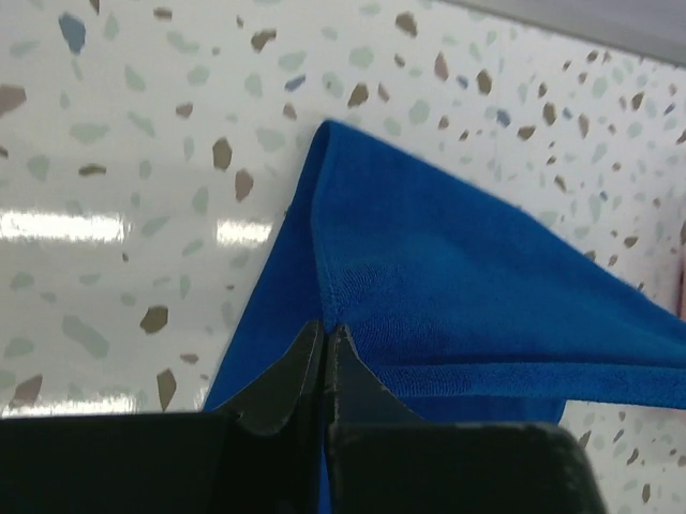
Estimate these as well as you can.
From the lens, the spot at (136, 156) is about 25 centimetres away.
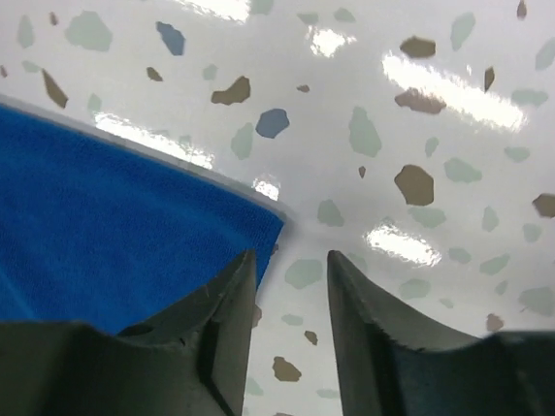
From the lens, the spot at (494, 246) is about 17 centimetres away.
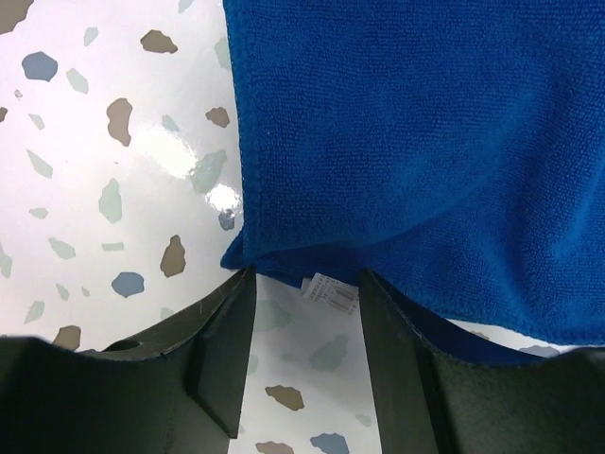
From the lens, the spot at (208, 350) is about 8 centimetres away.
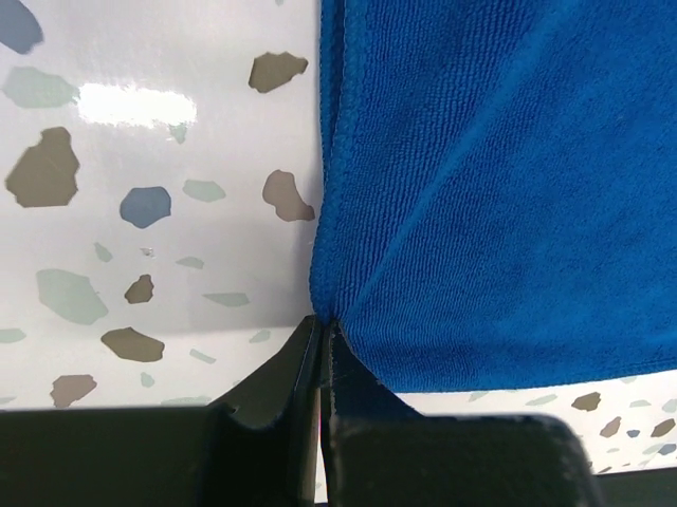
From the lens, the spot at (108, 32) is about 9 centimetres away.
